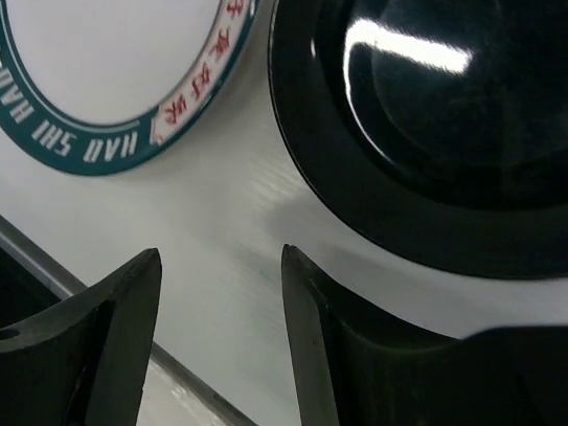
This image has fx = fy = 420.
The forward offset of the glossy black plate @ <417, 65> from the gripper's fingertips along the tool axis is 5 cm.
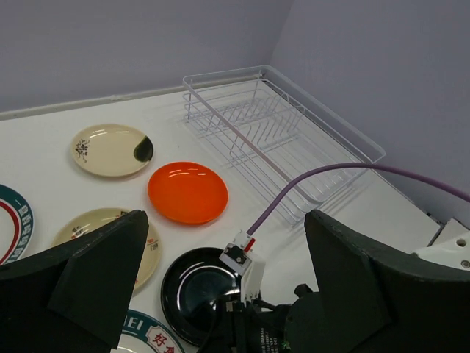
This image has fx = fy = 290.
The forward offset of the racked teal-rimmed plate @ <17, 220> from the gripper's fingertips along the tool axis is 13 cm.
